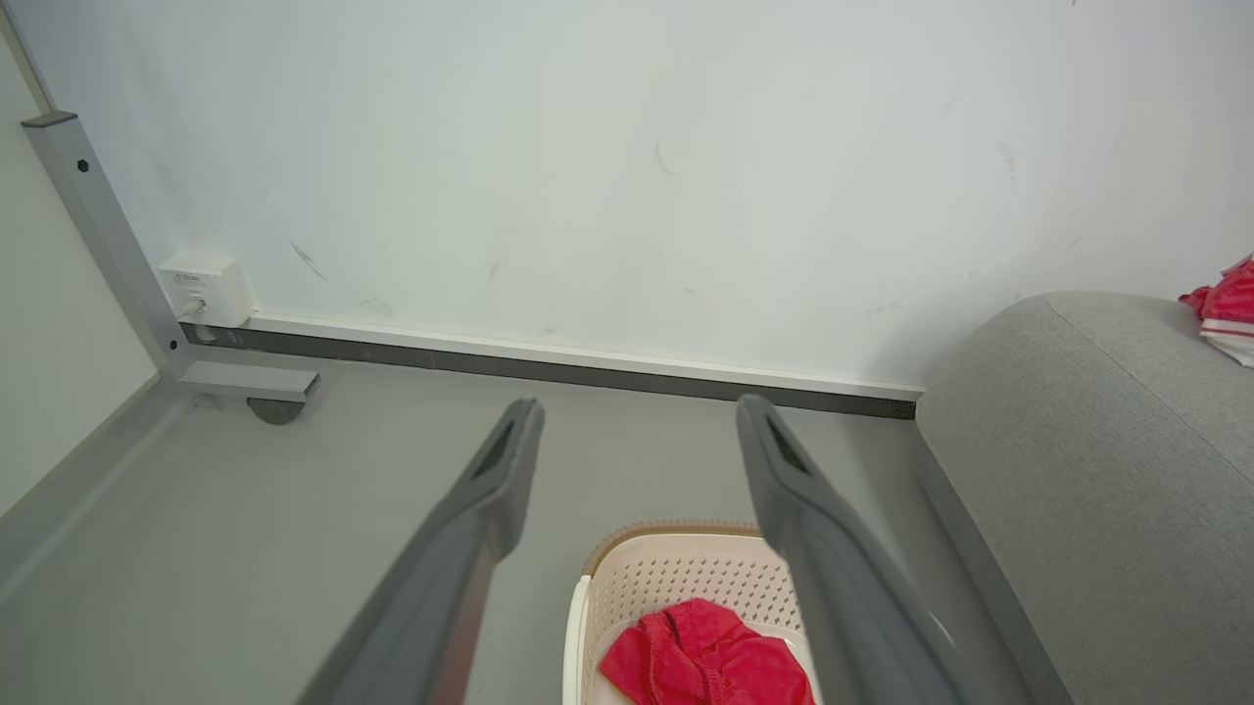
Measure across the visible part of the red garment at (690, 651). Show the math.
Actual size ≈ 18.8 cm
Endpoints: (607, 651), (791, 651)
Size in the image = 791 - 607 = 184 px
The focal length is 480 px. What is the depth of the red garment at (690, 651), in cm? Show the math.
Distance = focal length · actual size / size in the image = 480 · 18.8 / 184 = 49.0 cm
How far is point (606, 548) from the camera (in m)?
0.42
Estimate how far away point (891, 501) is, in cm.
70.4
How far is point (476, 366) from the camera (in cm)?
78.8
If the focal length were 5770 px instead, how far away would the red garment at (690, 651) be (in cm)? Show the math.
Distance = focal length · actual size / size in the image = 5770 · 18.8 / 184 = 589.5 cm
